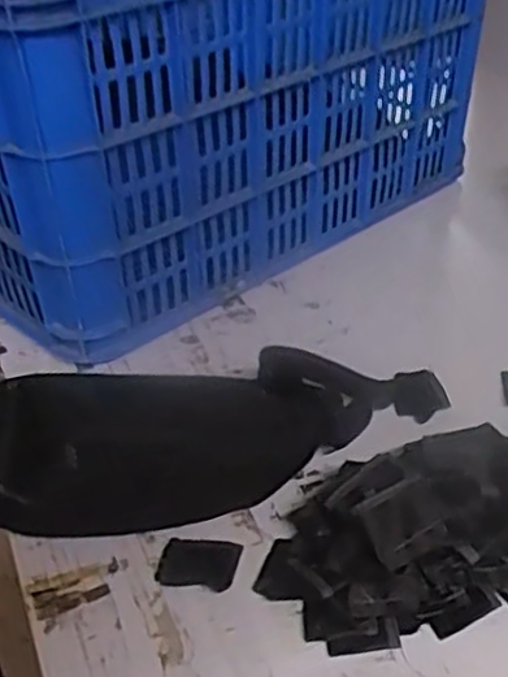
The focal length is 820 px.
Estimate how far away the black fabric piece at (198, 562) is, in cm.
57.7
